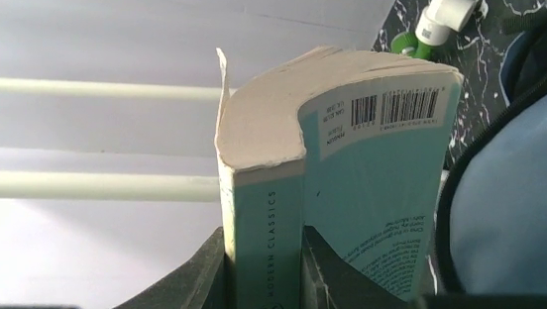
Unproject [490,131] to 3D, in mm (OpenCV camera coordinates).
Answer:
(133, -14, 265)

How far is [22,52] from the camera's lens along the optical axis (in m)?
0.751

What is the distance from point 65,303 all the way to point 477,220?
783 millimetres

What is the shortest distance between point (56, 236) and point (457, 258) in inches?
32.41

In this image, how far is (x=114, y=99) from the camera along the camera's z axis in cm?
85.1

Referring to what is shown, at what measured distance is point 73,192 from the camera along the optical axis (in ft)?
1.287

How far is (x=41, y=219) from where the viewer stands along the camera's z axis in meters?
0.871

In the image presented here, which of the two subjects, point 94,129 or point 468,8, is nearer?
point 468,8

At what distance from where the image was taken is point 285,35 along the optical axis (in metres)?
0.741

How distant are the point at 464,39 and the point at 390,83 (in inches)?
15.33

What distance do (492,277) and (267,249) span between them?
0.177m

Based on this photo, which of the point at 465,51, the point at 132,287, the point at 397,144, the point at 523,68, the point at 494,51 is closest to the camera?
the point at 397,144

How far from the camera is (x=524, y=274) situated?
219mm

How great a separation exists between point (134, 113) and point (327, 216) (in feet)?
2.559

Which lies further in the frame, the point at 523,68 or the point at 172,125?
the point at 172,125

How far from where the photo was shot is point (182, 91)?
2.480 ft

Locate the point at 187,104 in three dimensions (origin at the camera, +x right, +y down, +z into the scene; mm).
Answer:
(-173, -100, 873)

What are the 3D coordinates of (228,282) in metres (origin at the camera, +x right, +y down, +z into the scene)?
(-0.012, 0.035, 0.115)

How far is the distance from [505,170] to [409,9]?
455mm

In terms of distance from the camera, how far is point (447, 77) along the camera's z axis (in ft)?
0.566

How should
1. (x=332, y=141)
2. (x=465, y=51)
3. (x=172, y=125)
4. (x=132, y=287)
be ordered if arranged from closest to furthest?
1. (x=332, y=141)
2. (x=465, y=51)
3. (x=132, y=287)
4. (x=172, y=125)

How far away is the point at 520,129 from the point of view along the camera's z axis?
0.251 metres

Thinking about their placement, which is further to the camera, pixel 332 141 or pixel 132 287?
pixel 132 287
